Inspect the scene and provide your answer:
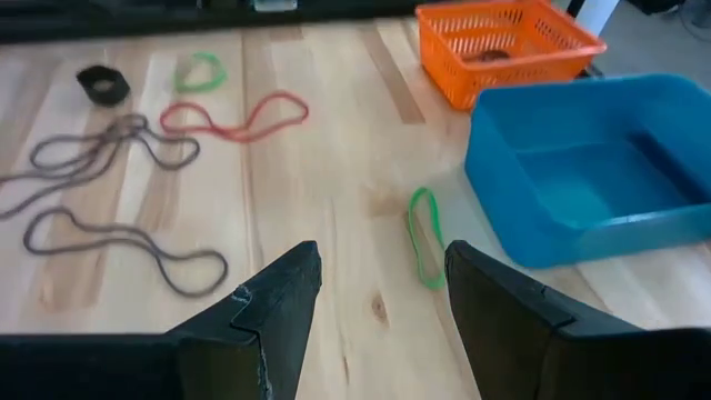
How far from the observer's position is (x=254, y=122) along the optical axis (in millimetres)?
331

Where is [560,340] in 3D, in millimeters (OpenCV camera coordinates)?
(33, 23, 58)

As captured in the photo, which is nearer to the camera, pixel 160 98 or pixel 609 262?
pixel 609 262

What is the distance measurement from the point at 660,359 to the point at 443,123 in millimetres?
315

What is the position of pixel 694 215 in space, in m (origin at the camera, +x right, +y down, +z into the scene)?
(0.200, 0.011, 0.210)

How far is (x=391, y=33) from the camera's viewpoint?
1.451ft

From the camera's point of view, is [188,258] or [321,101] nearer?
[188,258]

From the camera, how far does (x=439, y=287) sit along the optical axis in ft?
0.784

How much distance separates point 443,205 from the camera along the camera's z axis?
28.1 cm

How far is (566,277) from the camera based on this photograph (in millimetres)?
246

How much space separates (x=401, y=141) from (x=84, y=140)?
275 millimetres

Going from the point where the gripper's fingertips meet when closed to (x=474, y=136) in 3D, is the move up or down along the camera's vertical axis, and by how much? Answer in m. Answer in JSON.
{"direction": "up", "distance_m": 0.064}

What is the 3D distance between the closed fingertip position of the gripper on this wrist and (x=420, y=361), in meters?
0.129

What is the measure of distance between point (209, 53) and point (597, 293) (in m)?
0.423

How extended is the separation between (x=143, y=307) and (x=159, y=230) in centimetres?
5.7

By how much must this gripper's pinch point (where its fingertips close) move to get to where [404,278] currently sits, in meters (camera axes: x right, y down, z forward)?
(0.024, 0.036, 0.133)

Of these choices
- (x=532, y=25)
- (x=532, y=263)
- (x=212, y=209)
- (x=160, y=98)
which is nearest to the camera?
(x=532, y=263)

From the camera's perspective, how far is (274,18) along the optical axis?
0.433 m

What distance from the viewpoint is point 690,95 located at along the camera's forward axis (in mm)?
281

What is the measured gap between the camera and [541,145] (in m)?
0.319

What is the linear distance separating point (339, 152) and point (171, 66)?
0.219 meters

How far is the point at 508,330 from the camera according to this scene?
73 millimetres

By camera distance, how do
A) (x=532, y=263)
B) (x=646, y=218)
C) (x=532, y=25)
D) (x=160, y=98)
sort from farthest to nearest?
(x=532, y=25), (x=160, y=98), (x=532, y=263), (x=646, y=218)

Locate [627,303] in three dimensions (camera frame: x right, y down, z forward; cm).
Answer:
(18.0, 7.0, 23.6)

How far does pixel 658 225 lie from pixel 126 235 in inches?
13.50

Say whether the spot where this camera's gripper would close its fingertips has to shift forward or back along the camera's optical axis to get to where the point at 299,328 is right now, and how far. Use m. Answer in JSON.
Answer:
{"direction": "back", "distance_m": 0.026}

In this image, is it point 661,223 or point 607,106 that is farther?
point 607,106
